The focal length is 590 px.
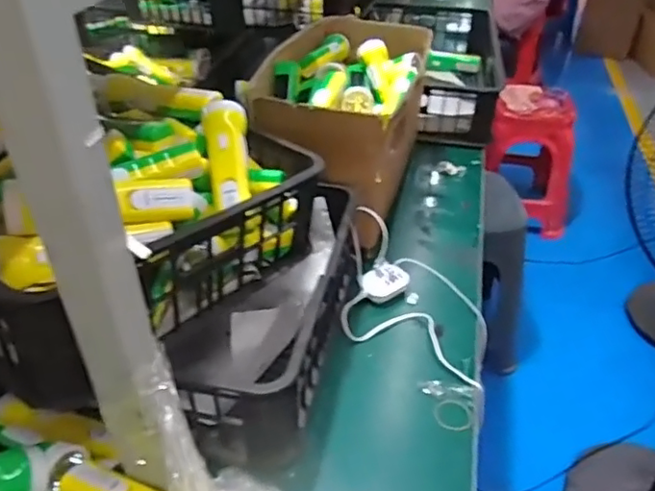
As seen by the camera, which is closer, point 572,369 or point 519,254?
point 519,254

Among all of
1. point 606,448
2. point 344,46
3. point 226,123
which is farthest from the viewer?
point 606,448

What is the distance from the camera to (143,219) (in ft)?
1.862

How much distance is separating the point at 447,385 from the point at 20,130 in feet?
1.899

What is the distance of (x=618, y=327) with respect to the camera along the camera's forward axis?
178.2 centimetres

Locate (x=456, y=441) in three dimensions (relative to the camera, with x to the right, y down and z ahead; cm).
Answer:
(15.2, 23.2, 69.2)

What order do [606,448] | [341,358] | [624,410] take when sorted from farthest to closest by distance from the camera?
[624,410] > [606,448] > [341,358]

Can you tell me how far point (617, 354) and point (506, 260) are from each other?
60.8cm

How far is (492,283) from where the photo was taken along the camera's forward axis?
1.483 meters

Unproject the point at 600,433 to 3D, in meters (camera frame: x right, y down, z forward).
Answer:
(0.811, 0.560, 1.737)

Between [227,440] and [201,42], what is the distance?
127.2 cm

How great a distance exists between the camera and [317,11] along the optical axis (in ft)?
4.326

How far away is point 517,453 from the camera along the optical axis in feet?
4.702

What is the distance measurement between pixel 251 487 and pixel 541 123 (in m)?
1.644

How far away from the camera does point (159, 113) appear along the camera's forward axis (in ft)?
2.544

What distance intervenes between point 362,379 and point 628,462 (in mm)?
966

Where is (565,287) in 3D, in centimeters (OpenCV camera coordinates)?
(75.6, 13.5, 186.6)

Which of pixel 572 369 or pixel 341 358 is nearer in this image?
pixel 341 358

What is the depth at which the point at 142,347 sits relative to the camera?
47.8 centimetres

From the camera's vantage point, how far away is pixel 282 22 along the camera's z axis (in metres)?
1.348

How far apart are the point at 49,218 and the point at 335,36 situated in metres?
0.840

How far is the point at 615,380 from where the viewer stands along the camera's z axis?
1778 mm
